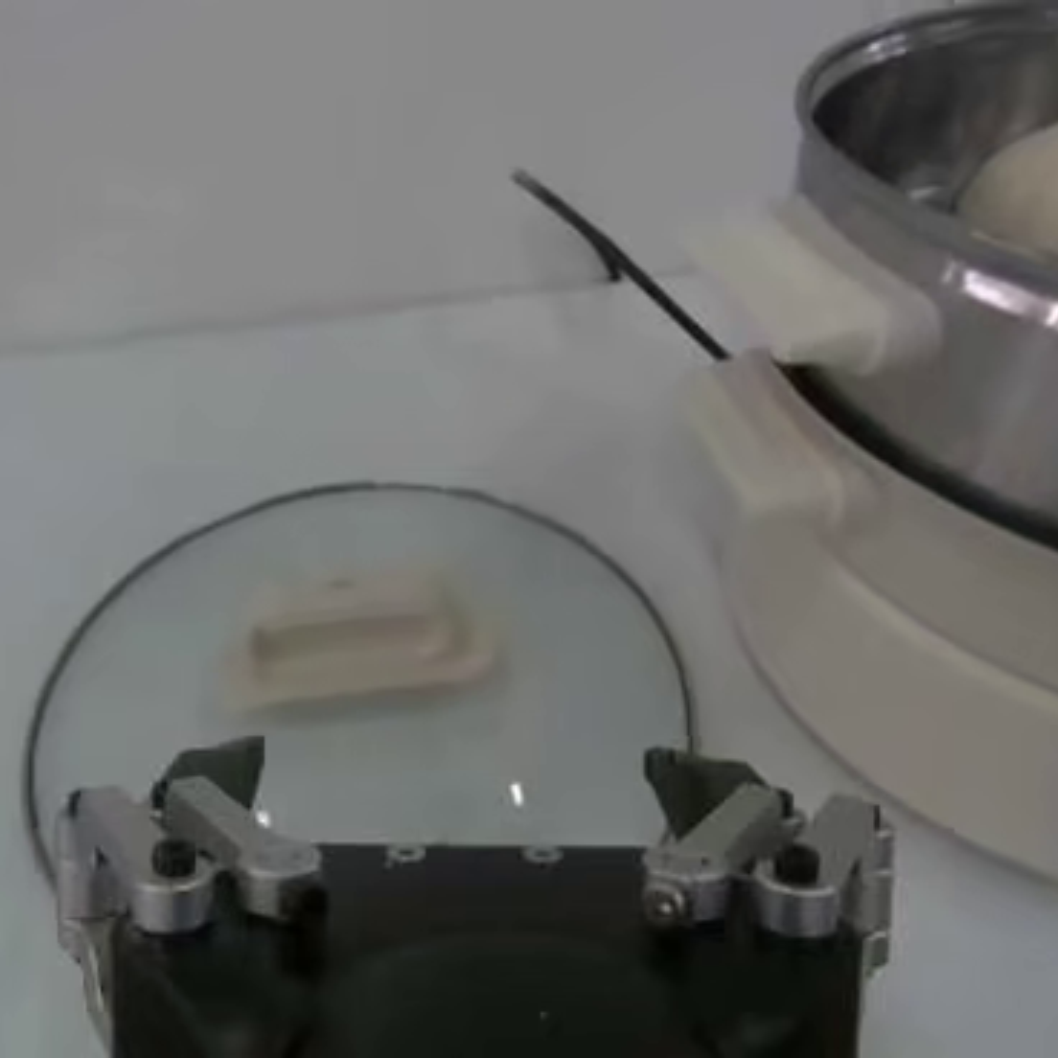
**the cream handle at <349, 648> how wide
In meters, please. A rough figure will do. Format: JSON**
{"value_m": 0.05}

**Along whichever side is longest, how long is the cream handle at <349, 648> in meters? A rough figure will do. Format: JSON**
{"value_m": 0.10}

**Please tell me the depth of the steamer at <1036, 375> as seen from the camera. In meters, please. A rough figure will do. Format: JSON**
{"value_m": 0.25}

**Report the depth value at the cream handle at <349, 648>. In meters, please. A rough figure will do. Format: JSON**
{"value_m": 0.40}

